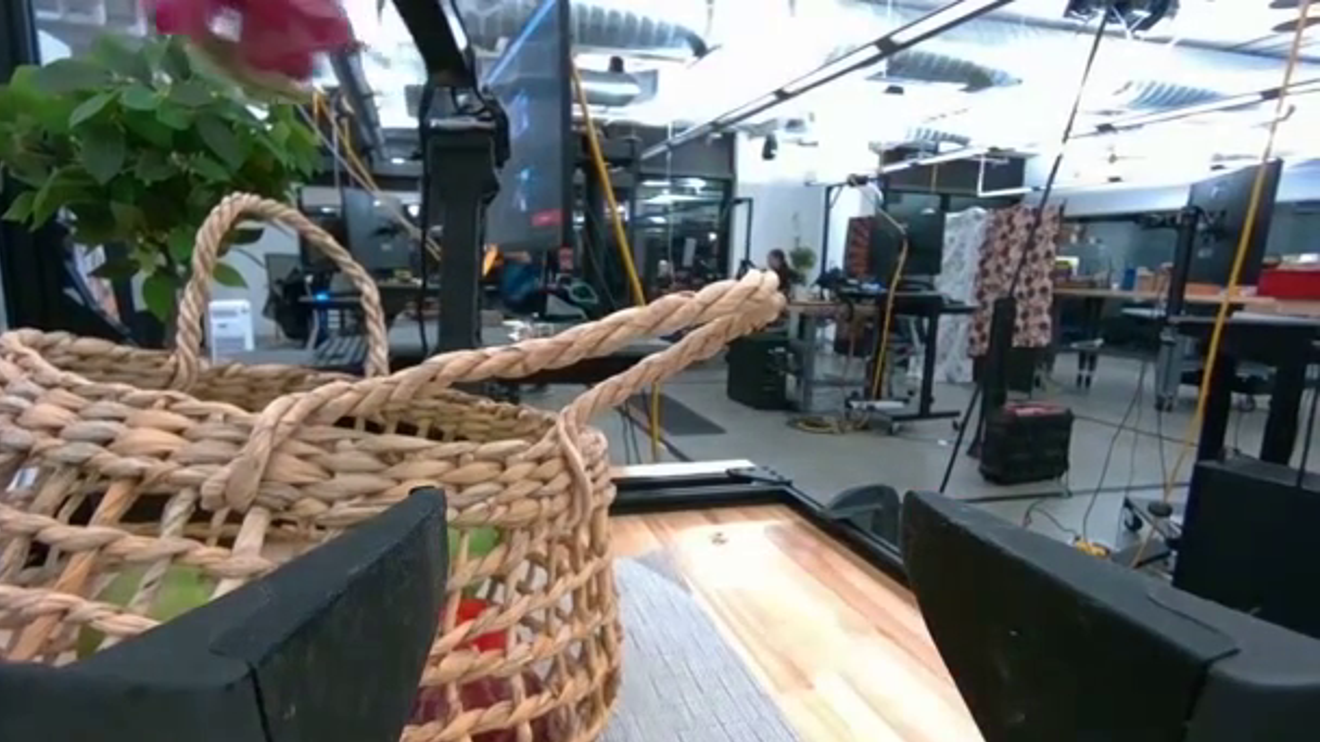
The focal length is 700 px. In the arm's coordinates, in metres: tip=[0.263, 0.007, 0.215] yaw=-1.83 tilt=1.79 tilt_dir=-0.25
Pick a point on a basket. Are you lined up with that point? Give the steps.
Basket: at (257, 500)
Going straight down, the gripper lands: below the image
Error right in the image ~ -0.120 m
Error up in the image ~ 0.097 m
Image right, in the arm's axes = (cos(yaw), sin(yaw)) = (cos(-1.83), sin(-1.83)) = (-0.256, -0.967)
Image up, in the arm's axes = (-sin(yaw), cos(yaw)) = (0.967, -0.256)
Move = error right * image right + error up * image up = -0.120 * (-0.256, -0.967) + 0.097 * (0.967, -0.256) = (0.125, 0.091) m
Target = tip + move = (0.263, 0.007) + (0.125, 0.091) = (0.388, 0.098) m
Distance to move = sqrt(0.125**2 + 0.091**2) = 0.155 m
Lined up (within 0.02 m)? 0.155 >= 0.02, so no
